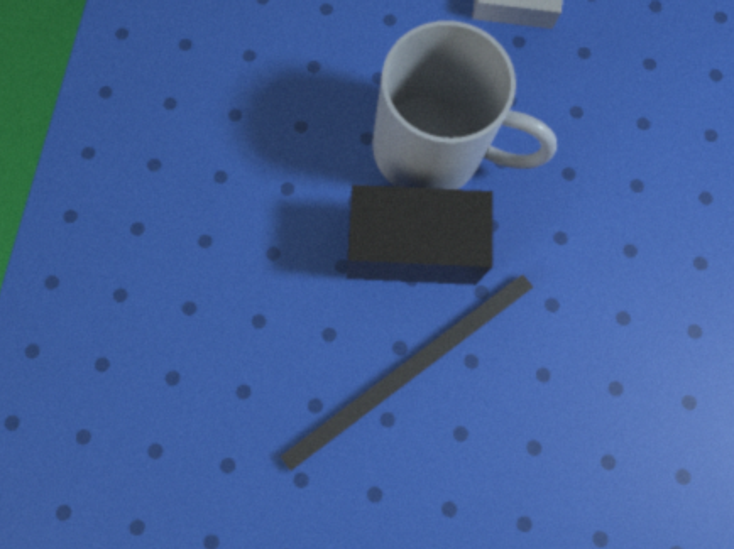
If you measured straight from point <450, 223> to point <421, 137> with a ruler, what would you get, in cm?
6.3 cm.
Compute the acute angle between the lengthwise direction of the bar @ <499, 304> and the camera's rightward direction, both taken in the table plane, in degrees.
37 deg.
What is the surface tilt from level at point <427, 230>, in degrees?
0 deg.
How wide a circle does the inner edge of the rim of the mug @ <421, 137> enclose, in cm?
7.7 cm.
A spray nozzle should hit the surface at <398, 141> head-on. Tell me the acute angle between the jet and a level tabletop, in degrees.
0 deg.
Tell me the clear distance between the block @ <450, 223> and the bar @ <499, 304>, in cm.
1.4 cm.
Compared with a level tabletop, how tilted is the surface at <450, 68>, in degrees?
90 deg.
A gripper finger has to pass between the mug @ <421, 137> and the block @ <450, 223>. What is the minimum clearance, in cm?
1.3 cm.
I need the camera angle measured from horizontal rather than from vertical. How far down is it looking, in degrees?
75 deg.
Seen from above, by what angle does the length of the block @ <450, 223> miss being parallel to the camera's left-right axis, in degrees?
2 deg.
